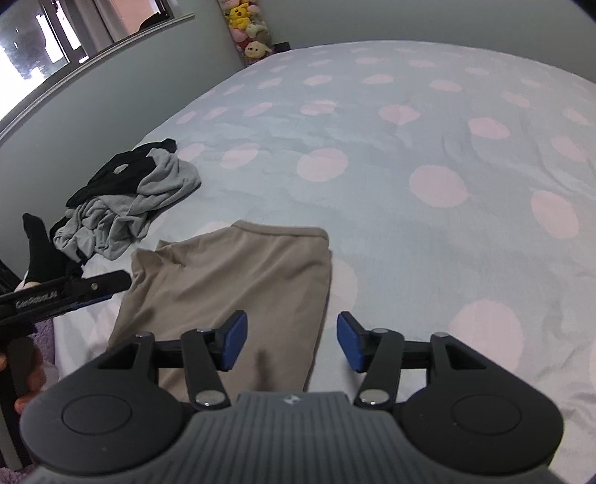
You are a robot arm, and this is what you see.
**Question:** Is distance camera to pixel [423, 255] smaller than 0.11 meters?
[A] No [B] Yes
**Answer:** A

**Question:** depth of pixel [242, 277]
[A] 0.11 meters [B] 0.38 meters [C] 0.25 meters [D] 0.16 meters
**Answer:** C

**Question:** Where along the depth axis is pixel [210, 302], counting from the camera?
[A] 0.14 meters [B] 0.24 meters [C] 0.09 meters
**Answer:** B

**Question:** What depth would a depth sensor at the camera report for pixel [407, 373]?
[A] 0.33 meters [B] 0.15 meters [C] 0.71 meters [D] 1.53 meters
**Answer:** B

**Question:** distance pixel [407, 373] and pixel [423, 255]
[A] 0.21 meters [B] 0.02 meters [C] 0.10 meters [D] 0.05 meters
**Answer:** C

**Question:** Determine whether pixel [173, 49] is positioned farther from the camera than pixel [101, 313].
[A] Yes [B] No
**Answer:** A

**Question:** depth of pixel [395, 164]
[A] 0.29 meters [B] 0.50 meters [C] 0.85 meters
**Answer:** A

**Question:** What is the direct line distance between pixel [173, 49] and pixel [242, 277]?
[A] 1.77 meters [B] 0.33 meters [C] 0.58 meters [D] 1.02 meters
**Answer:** A

